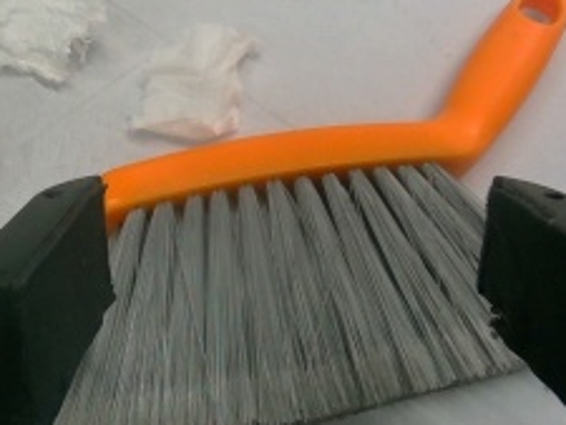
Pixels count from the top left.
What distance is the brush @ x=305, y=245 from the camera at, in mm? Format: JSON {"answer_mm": 147}
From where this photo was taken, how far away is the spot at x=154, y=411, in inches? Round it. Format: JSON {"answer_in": 5}
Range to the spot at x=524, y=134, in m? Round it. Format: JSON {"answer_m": 0.20}
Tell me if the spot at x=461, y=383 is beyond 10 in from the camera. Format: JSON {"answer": false}
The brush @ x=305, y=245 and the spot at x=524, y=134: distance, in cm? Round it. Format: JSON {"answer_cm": 10}
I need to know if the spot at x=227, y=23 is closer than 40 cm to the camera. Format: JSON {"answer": true}
